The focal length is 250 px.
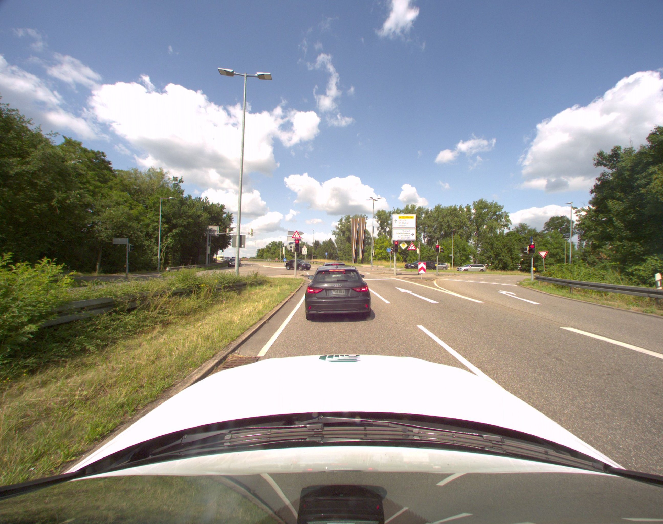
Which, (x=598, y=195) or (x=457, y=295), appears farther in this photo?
(x=598, y=195)

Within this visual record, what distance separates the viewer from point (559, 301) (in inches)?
389

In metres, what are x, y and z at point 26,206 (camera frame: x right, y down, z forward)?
(-17.45, -3.02, 13.97)

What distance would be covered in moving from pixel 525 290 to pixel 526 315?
29.3ft

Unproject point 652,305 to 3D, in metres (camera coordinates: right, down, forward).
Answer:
(10.21, 1.43, 8.01)

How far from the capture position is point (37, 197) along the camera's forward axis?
14.2m

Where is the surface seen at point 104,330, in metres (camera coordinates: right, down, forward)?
(-3.66, 1.09, 3.91)

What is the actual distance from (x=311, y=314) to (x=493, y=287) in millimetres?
13113

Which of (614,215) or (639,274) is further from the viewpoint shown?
(614,215)

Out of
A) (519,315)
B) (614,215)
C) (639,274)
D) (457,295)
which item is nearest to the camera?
(519,315)

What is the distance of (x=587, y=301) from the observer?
9.91 meters

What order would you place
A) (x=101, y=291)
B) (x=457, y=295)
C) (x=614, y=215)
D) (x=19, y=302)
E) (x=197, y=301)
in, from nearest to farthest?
1. (x=19, y=302)
2. (x=101, y=291)
3. (x=197, y=301)
4. (x=457, y=295)
5. (x=614, y=215)

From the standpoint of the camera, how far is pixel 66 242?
21.5 m

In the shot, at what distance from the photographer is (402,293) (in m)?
11.5

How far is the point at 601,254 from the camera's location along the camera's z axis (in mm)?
73104

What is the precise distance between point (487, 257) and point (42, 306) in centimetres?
8988

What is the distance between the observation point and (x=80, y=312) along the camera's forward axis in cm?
391

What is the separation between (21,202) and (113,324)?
55.3 ft

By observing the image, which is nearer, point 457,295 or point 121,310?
point 121,310

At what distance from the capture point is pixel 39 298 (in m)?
3.10

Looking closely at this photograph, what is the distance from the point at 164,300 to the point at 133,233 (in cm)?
2423

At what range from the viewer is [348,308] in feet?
20.1

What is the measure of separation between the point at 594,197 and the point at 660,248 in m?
6.41
